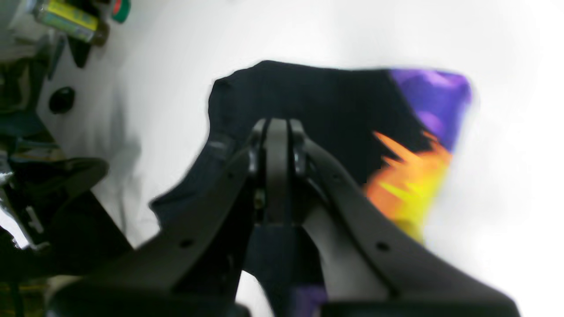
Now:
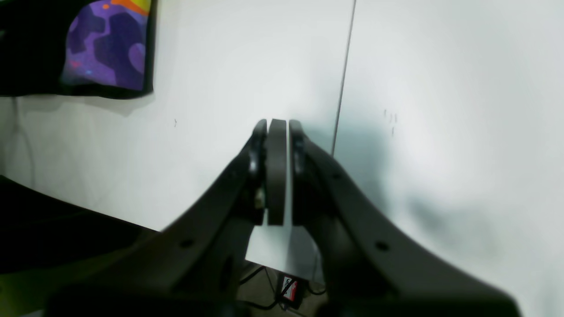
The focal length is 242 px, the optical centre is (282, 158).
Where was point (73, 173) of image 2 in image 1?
out of view
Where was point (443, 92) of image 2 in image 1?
out of view
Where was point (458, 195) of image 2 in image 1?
out of view
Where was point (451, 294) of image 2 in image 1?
on the gripper
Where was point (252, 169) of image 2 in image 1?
on the gripper
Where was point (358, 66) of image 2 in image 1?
out of view
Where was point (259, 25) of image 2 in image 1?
out of view
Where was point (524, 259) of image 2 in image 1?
out of view
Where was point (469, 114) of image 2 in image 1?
out of view
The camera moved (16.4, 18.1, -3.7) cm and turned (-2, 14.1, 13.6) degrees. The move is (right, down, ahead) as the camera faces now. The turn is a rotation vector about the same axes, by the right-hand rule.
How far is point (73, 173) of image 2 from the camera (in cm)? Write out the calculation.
In image 1: out of view, so can't triangulate
Estimated depth ≈ 26.1 cm
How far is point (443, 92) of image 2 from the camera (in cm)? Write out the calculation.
In image 1: out of view, so can't triangulate
Estimated depth ≈ 14.4 cm
